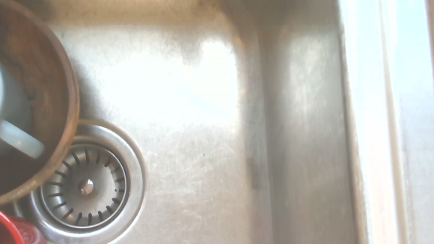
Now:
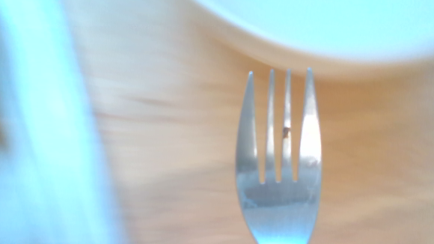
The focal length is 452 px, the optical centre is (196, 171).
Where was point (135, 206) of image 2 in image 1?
out of view
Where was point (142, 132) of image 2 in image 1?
out of view
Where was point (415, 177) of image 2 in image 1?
out of view
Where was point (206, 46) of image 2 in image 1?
out of view
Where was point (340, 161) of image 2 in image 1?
out of view
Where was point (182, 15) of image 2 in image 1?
out of view
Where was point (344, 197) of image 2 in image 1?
out of view
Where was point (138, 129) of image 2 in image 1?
out of view
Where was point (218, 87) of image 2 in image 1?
out of view
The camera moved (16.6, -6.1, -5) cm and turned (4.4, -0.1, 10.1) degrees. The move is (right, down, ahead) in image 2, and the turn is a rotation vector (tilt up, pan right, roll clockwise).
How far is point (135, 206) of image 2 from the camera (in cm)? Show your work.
In image 1: out of view, so can't triangulate
Depth by eye ≈ 25.5 cm
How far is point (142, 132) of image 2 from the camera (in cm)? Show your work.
In image 1: out of view, so can't triangulate
Depth by eye ≈ 25.9 cm
